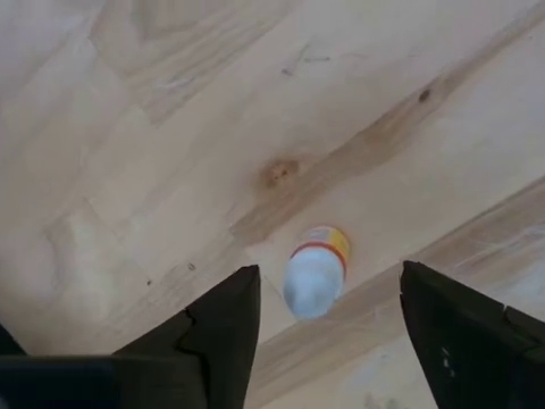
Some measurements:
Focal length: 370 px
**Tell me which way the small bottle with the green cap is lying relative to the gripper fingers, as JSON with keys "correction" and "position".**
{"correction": "the cap is white or pale blue, not green", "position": "between the two gripper fingers"}

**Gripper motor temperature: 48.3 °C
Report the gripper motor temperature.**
48.3 °C

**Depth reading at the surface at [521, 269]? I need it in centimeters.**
13.5

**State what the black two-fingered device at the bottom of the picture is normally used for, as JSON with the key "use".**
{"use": "grasping and holding objects"}

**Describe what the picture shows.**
A small bottle-like object with a pale cap and a yellow and red label sits on a light wooden surface between two black gripper fingers.

